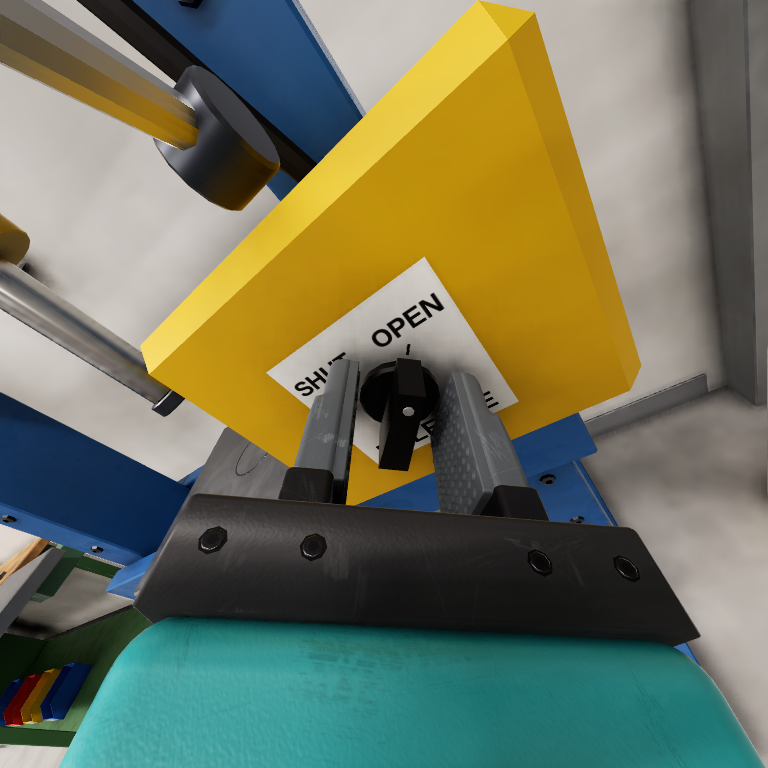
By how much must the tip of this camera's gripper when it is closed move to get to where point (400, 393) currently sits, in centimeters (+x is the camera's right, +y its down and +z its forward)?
(-0.1, -0.4, -2.9)

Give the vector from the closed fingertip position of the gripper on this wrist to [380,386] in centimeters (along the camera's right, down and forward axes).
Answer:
(-0.7, -0.7, -0.4)

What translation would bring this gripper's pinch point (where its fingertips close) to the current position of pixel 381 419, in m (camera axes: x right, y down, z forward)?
(-0.007, 0.008, 0.008)

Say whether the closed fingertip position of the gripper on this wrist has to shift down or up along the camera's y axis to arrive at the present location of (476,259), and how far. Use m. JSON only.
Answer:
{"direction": "up", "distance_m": 0.048}

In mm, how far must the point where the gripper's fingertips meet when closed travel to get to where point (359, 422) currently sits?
27

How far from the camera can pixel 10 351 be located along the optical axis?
917 mm

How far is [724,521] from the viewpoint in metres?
0.79

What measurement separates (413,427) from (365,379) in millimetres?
30

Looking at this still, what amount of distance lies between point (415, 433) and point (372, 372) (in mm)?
30

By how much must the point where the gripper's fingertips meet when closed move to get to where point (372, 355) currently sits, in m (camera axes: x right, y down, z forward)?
(-0.011, -0.019, -0.006)

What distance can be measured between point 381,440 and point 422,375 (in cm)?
3.5

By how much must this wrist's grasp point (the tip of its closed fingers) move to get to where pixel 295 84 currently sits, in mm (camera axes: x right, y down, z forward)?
(-60, -192, 62)

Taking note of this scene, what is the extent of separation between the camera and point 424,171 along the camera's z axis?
0.09m

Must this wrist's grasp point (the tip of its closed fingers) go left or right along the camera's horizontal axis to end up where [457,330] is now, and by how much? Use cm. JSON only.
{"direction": "right", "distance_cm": 2.2}

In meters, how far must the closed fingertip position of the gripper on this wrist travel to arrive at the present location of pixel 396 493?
0.30

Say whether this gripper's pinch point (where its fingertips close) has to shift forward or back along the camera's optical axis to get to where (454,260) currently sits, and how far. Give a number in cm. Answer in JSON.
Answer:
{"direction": "back", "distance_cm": 2.8}

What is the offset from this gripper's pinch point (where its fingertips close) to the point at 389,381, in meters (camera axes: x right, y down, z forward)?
(-0.004, -0.009, -0.006)

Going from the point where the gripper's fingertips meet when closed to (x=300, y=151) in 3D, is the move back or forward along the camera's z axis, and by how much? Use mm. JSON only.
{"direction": "forward", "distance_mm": 49}

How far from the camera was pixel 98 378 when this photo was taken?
977 millimetres

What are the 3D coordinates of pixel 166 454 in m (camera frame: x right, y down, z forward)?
(-0.835, 0.271, 1.207)
